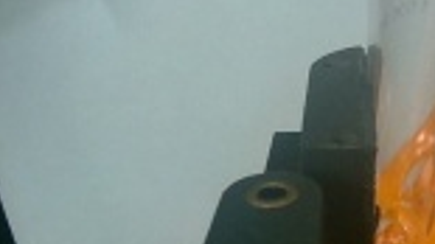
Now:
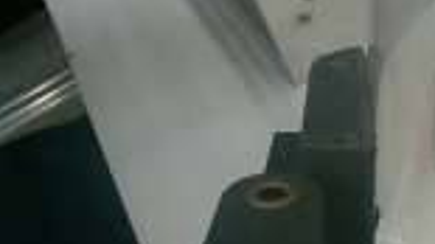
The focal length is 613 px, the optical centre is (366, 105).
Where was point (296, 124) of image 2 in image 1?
[130, 3]
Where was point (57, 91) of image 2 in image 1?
out of view
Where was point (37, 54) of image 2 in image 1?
out of view
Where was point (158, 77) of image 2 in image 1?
out of view
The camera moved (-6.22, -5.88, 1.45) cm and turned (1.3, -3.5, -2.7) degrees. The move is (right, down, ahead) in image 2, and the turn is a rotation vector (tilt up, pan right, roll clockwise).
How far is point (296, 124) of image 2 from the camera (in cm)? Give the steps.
In image 1: (130, 3)
Lens distortion: small
With the camera's turn undone = (130, 3) rotated by (-1.3, 3.5, 2.7) degrees = (177, 9)
Disparity in x = 177 - 296 = -119 px
Pixels from centre = 177 - 366 = -189 px
Depth = (focal length * move right - pixels from centre * move ahead) / disparity = (613 * (-6.22) - (-189) * 1.45) / (-119) = (-3812.86 - (-274.05)) / (-119) = -3538.81 / (-119) = 29.7 cm
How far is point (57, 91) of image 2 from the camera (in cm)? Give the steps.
In image 1: out of view, so can't triangulate
Depth by eye ≈ 131.6 cm
